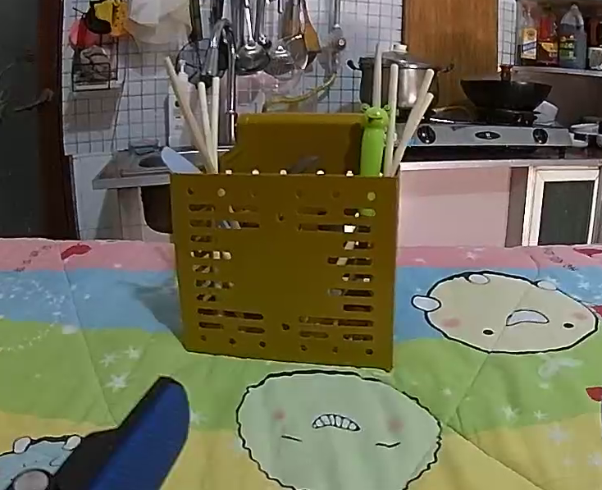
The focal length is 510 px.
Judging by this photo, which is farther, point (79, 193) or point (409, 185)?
point (79, 193)

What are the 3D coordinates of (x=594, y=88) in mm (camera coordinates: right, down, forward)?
(1319, -725, 1951)

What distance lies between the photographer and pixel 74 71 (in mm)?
1420

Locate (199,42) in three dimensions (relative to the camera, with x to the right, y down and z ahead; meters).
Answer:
(-0.351, -0.653, 1.547)

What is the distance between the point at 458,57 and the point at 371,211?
5.753 feet

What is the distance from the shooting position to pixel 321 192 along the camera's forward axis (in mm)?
312

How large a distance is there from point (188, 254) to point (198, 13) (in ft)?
4.62

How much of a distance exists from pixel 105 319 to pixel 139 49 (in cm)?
139.8

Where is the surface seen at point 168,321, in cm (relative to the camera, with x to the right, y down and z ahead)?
(-10.9, 6.1, 39.8)

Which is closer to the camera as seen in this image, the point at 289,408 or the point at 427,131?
the point at 289,408

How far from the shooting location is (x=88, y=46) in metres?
1.39

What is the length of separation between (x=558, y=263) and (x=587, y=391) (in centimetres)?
23.5

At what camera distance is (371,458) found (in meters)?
0.24

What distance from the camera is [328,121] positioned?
37.6cm

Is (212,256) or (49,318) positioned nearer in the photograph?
(212,256)

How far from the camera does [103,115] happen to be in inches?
62.22

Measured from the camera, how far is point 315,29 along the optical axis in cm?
159.4

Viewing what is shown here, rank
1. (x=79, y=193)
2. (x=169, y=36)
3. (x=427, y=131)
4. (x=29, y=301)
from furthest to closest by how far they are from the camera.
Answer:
(x=79, y=193) > (x=169, y=36) > (x=427, y=131) > (x=29, y=301)

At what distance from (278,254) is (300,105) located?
4.715ft

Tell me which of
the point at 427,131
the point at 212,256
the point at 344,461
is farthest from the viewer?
the point at 427,131

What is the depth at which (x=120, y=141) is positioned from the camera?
1619mm

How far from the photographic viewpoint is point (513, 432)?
0.803 ft

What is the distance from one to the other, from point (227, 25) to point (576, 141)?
137.7 centimetres
